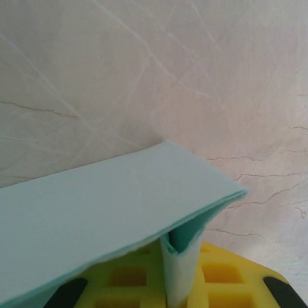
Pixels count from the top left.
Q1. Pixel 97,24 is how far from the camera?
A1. 6 cm.

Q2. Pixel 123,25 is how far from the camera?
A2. 6 cm.

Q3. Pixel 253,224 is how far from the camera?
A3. 13 cm.

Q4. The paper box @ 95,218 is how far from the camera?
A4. 5 cm.

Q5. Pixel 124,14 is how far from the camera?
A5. 6 cm.

